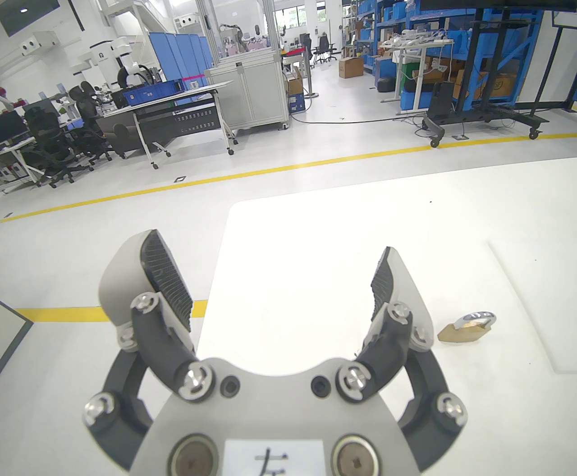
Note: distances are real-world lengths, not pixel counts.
### Report the point-to-point distance between the spot at (449, 354) and the spot at (380, 16).
Roughly 5721 millimetres.

### Report the point-to-point distance between the spot at (232, 16) and the spot at (86, 200).
Roughly 2695 millimetres.

### Report the point-to-point distance between the spot at (499, 340) and the spot at (244, 361).
Roughly 308 millimetres.

